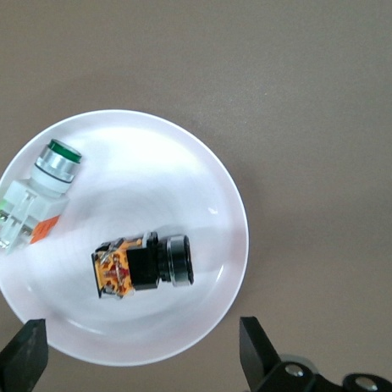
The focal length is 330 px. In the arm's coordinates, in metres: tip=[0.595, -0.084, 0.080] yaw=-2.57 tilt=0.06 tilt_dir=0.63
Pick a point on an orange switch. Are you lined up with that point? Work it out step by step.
Orange switch: at (142, 266)
Where the gripper would land: (152, 282)
Offset right in the image ≈ -0.007 m
Offset up in the image ≈ 0.012 m
Image right, in the arm's axes = (cos(yaw), sin(yaw)) = (cos(-2.57), sin(-2.57)) = (-0.841, -0.541)
Image up, in the arm's axes = (-sin(yaw), cos(yaw)) = (0.541, -0.841)
Move = offset right × image right + offset up × image up = -0.007 × (-0.841, -0.541) + 0.012 × (0.541, -0.841) = (0.012, -0.006) m
Goal = tip + move = (0.595, -0.084) + (0.012, -0.006) = (0.607, -0.090) m
Length of the move = √(0.012² + (-0.006)²) = 0.013 m
Lined up (within 0.02 m)? 0.013 < 0.02, so yes
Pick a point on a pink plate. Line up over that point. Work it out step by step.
Pink plate: at (171, 169)
Where the gripper would land: (152, 282)
Offset right in the image ≈ 0.013 m
Offset up in the image ≈ 0.075 m
Image right, in the arm's axes = (cos(yaw), sin(yaw)) = (cos(-2.57), sin(-2.57)) = (-0.841, -0.541)
Image up, in the arm's axes = (-sin(yaw), cos(yaw)) = (0.541, -0.841)
Move = offset right × image right + offset up × image up = 0.013 × (-0.841, -0.541) + 0.075 × (0.541, -0.841) = (0.030, -0.070) m
Goal = tip + move = (0.595, -0.084) + (0.030, -0.070) = (0.625, -0.154) m
Length of the move = √(0.030² + (-0.070)²) = 0.076 m
Lined up before moving (within 0.02 m)? 0.076 ≥ 0.02, so no
